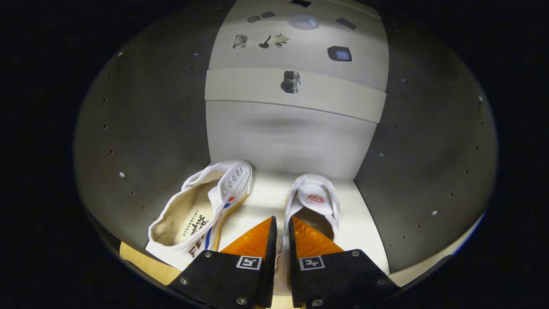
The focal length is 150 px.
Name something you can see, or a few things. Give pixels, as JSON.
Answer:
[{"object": "open shoe cabinet", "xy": [140, 125]}]

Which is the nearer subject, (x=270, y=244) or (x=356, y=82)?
(x=270, y=244)

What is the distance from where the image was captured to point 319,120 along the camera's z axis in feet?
0.808

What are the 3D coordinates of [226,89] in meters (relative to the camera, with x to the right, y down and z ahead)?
(-0.091, -0.136, 0.237)

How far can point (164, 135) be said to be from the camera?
6.58 inches

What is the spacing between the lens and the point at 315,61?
0.197 m

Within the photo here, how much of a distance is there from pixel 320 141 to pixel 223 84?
22.0 centimetres

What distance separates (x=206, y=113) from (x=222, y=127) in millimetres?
50

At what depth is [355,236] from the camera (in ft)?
0.534

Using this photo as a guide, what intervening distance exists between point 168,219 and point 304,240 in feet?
0.505

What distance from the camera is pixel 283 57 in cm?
20.1

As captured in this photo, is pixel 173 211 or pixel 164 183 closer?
pixel 173 211

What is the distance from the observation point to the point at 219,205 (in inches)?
5.57

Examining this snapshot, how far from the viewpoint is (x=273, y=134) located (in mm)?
273

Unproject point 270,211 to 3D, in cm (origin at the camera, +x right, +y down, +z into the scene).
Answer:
(-0.7, 10.1, 21.5)

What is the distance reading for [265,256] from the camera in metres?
0.074

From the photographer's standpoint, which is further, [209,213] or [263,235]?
[209,213]

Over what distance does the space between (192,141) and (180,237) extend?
189mm
